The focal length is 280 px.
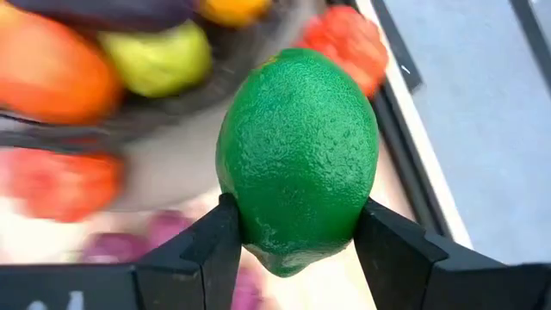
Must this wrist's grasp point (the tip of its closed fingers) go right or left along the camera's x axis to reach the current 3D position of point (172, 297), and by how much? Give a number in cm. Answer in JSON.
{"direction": "left", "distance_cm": 2.7}

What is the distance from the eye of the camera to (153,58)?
0.20 m

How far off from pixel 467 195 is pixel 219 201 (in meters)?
1.21

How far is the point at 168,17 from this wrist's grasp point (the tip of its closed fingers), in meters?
0.17

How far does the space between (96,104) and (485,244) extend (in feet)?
4.29

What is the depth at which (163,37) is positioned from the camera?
202mm

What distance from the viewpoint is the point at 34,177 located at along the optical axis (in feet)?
0.70

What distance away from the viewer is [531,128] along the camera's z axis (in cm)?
104.1

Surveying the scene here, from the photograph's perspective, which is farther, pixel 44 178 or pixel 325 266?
pixel 325 266

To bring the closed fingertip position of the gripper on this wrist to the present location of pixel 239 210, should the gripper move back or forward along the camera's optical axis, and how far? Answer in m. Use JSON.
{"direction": "back", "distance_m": 0.018}

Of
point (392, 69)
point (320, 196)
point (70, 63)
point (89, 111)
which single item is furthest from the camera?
point (392, 69)

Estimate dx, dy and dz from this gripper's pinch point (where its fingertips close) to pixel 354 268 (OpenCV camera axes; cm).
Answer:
(6.8, 8.9, 16.0)

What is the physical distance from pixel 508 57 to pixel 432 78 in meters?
0.30

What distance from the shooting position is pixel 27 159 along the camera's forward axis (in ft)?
0.70

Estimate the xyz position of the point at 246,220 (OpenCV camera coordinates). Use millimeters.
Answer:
(-9, 21, 95)

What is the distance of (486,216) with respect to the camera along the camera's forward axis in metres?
1.04

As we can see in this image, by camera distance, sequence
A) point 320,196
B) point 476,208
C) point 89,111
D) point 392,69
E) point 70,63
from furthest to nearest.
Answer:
point 476,208 → point 392,69 → point 89,111 → point 70,63 → point 320,196

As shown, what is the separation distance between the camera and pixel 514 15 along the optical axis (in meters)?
1.05

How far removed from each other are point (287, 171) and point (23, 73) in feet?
0.61

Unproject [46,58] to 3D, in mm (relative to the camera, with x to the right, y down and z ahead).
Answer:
(-140, -62, 171)

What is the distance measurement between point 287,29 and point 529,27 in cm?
128.7

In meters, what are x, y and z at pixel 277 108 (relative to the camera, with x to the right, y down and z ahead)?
(0.001, -0.015, 0.089)

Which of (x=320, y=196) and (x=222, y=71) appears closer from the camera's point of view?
(x=320, y=196)

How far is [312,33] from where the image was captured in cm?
22.4

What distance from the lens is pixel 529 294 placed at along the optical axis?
0.129 feet

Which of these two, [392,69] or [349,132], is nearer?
[349,132]

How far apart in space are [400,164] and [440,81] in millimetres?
981
